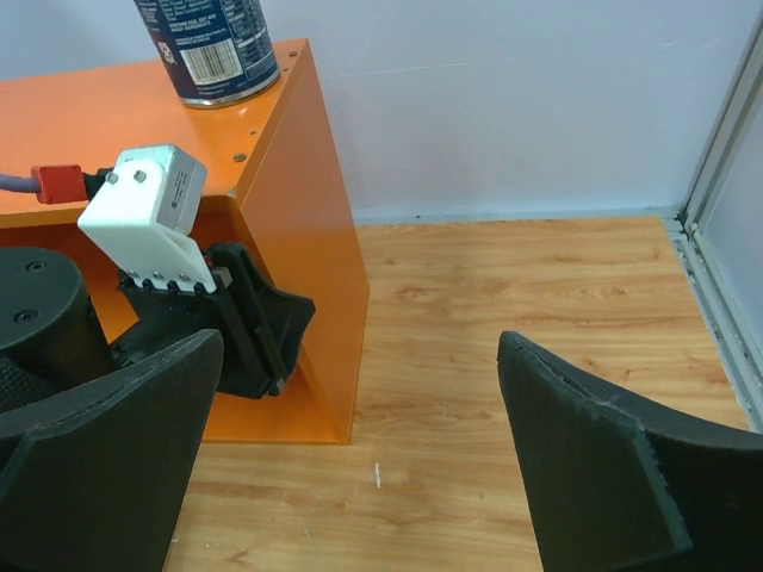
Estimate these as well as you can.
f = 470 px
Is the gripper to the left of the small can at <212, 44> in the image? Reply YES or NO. NO
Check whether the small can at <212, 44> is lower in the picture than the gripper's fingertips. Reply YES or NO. NO.
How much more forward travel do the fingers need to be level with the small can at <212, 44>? Still 24.8 centimeters.
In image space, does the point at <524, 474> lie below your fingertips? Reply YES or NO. YES.
